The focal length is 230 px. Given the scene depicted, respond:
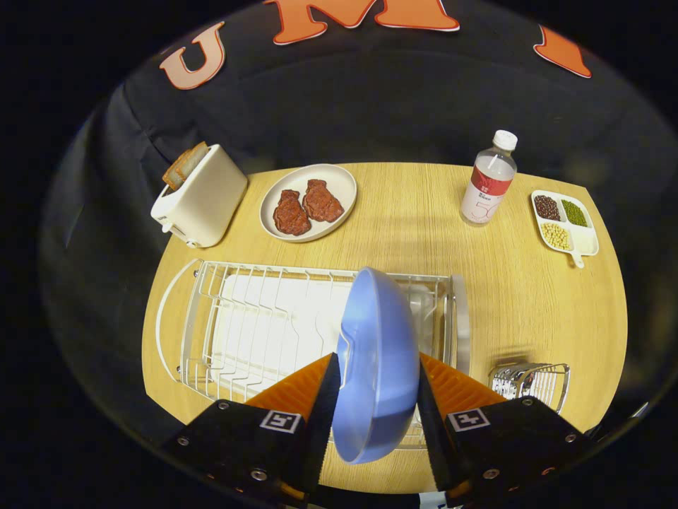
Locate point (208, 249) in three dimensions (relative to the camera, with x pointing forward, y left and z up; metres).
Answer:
(0.456, 0.291, 0.014)

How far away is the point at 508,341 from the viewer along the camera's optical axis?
0.793ft

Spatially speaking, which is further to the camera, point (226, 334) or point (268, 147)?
point (268, 147)

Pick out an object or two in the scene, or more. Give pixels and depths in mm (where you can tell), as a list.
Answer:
- blue plate (376,367)
- table (409,226): 370 mm
- small wire basket (531,382)
- dish rack (247,325): 345 mm
- toaster (202,198): 380 mm
- bottle (489,179): 238 mm

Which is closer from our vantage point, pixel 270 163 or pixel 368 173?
pixel 368 173

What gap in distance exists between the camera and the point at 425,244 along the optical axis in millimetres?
347

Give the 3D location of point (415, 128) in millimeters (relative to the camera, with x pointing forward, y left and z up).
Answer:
(421, -156, 324)

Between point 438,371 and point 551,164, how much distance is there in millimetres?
607

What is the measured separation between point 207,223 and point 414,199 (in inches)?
15.79

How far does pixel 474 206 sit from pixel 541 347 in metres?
0.275

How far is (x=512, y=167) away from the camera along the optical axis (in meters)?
0.213

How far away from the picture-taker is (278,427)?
0.057 m

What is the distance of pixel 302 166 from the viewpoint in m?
0.642

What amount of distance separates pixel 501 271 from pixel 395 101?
1.406ft

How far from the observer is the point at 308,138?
0.532 meters

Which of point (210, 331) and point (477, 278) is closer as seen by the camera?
point (477, 278)

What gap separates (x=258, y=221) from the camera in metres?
0.457

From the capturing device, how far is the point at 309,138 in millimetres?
533
